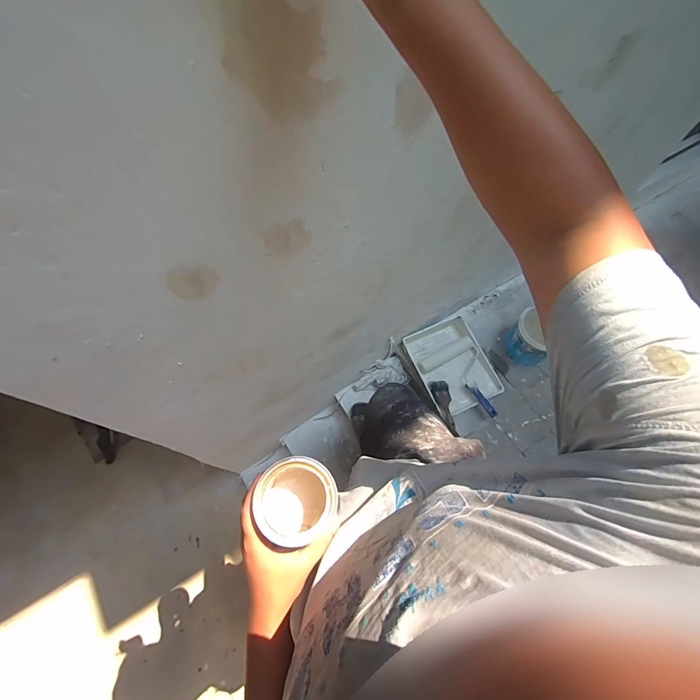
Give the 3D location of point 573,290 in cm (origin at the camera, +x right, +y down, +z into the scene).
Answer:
(18.0, -4.8, 28.4)

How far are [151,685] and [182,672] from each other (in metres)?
0.126

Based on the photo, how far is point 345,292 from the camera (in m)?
0.851

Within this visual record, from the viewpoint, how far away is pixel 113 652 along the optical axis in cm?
150.8

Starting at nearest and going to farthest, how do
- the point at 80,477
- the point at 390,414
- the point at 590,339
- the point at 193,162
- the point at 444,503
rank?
the point at 590,339 → the point at 444,503 → the point at 193,162 → the point at 390,414 → the point at 80,477

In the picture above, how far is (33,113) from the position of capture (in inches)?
11.64

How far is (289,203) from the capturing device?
21.01 inches

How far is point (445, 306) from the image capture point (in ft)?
4.779

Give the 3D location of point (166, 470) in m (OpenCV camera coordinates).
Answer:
(-0.946, 0.619, 1.789)

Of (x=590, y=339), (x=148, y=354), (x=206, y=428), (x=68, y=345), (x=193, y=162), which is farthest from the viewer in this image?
(x=206, y=428)

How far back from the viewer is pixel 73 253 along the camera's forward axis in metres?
0.409

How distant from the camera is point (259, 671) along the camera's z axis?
39.0 cm

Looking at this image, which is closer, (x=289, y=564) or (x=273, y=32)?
(x=273, y=32)

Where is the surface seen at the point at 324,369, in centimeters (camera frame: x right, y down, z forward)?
(-9.0, 7.0, 122.1)

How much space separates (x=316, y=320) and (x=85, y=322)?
482 mm

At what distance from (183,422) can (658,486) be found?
92.7cm

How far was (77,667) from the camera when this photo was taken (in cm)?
146.6

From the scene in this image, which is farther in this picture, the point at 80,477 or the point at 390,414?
the point at 80,477

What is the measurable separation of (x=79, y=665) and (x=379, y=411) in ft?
5.870

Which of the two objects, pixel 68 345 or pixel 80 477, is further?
pixel 80 477

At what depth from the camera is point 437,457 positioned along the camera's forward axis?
706 mm

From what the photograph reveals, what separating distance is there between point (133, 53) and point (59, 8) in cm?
5.1

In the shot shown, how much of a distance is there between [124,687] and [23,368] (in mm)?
1766
